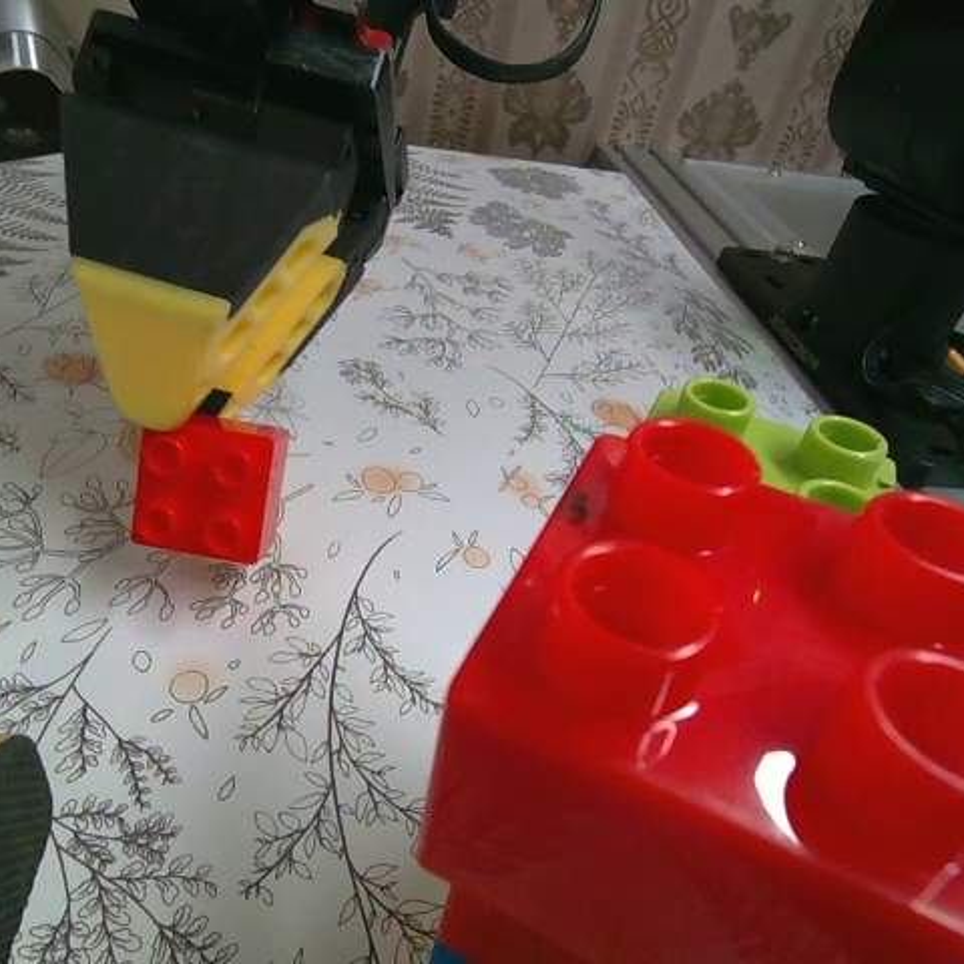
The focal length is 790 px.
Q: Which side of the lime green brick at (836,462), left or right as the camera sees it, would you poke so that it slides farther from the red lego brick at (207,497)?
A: left
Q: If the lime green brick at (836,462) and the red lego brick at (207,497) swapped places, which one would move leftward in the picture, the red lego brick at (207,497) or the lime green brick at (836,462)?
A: the lime green brick
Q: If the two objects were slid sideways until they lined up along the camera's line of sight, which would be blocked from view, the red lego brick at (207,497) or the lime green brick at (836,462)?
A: the red lego brick
